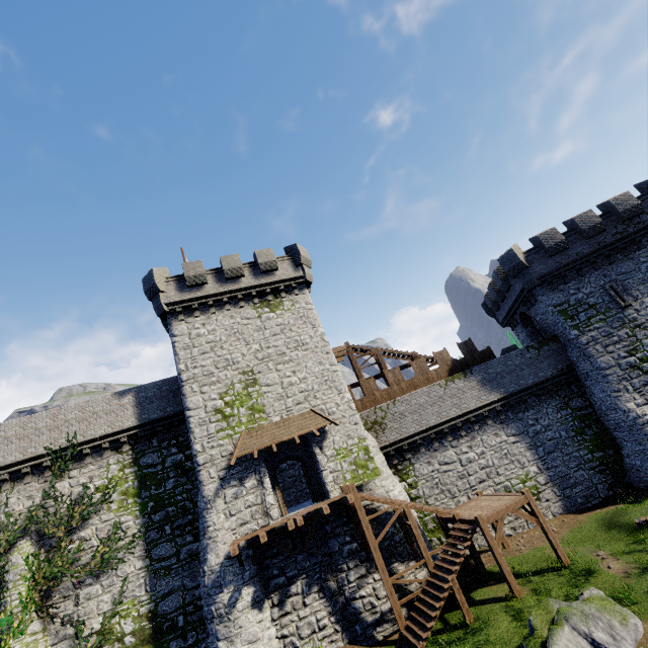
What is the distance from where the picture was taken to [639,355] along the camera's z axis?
66.7 feet

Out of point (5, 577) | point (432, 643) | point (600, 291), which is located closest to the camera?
point (432, 643)

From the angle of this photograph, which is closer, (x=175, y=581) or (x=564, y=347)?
(x=175, y=581)

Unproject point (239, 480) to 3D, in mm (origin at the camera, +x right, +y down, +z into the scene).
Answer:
(-4591, 8494, 17594)

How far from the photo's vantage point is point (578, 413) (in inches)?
867

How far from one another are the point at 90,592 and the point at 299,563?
10.9 metres

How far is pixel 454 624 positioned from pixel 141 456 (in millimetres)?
18496

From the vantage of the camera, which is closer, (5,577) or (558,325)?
(5,577)

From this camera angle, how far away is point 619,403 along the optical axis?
65.4 ft

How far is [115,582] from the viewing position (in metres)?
17.0

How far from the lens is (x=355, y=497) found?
53.7 ft

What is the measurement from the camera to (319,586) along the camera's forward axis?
1612 centimetres

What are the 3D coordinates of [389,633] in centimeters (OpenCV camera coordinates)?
(300, 1422, 1489)

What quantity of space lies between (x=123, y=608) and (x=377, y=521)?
45.2ft

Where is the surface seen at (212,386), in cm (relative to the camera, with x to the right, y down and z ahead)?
(-681, 379, 1972)

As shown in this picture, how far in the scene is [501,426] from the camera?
22062 mm

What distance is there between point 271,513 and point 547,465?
17645 millimetres

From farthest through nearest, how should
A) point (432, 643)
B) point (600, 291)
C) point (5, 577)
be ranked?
point (600, 291) > point (5, 577) > point (432, 643)

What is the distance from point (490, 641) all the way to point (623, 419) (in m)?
15.3

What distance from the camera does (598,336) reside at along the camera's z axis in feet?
69.9

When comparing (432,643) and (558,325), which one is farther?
(558,325)

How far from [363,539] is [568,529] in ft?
38.8

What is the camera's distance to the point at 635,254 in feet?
72.2
